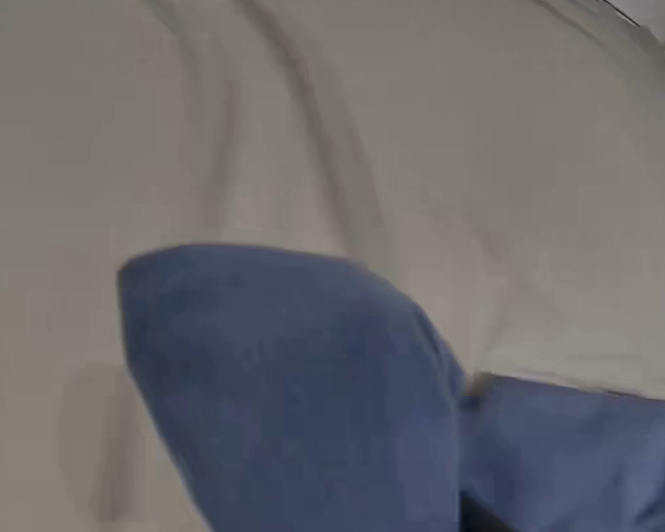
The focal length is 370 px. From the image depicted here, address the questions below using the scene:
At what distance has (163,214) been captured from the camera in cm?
21.9

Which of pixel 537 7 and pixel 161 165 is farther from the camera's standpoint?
pixel 537 7

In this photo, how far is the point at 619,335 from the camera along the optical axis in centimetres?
24.7

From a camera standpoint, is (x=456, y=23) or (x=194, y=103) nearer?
(x=194, y=103)

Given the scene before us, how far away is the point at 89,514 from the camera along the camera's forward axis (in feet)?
0.460

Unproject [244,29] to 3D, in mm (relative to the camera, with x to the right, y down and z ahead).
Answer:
(-90, -227, 312)

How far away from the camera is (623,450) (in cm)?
14.0

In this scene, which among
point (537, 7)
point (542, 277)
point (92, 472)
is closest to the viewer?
point (92, 472)

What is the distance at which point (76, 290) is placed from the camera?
190mm

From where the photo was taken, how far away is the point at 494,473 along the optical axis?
138 millimetres

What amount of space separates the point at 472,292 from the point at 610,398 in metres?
0.113

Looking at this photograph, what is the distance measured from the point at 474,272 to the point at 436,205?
56mm

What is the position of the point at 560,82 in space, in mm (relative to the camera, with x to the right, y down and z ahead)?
(287, -254, 396)

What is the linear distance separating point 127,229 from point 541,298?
285mm

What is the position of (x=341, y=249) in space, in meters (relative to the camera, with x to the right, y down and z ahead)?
(0.005, -0.010, 0.230)

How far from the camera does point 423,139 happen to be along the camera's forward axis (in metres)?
0.287

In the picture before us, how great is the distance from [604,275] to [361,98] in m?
0.261

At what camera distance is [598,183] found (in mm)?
324

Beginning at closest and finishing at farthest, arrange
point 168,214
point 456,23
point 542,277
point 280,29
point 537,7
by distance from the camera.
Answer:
1. point 168,214
2. point 542,277
3. point 280,29
4. point 456,23
5. point 537,7

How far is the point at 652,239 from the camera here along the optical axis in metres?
0.314

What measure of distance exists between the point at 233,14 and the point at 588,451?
0.455 m

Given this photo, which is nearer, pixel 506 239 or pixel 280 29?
pixel 506 239

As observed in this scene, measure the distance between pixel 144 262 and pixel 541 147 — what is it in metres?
0.352
